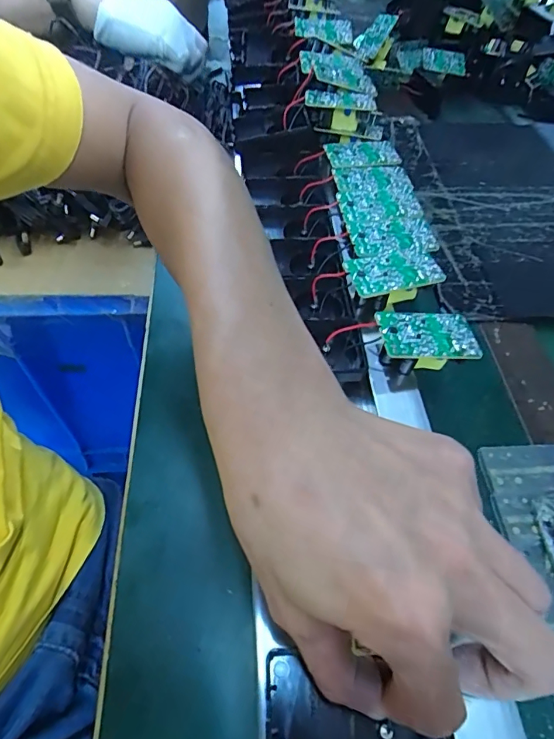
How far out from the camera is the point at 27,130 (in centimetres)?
23.5

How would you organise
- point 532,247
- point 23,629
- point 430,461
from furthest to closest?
point 532,247
point 23,629
point 430,461

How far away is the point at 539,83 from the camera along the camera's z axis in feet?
2.208

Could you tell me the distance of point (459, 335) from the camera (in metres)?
0.297

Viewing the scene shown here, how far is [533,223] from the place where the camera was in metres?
0.489

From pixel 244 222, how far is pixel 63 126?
0.348 ft

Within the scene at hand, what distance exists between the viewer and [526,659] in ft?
0.519

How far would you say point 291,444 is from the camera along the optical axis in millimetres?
170

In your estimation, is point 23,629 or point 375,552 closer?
point 375,552

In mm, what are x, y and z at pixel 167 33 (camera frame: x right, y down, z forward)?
(-130, -400, 549)

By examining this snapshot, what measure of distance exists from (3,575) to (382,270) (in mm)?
348

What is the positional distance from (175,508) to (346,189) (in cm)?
28.1

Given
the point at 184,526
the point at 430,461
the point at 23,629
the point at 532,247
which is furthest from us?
the point at 532,247

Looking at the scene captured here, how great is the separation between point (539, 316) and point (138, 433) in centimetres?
36.0

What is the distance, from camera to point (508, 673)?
16.6cm

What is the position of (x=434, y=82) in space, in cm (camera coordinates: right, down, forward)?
(22.6, -40.9, 65.5)

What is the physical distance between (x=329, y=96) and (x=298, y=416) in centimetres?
36.9

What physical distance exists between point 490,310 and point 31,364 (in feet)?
1.594

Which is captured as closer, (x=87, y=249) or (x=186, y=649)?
(x=186, y=649)

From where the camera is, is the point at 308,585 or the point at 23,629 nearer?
the point at 308,585

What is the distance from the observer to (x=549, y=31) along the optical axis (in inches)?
24.99

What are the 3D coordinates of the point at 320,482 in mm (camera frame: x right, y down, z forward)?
(15, 39, 162)

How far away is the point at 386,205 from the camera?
0.369m
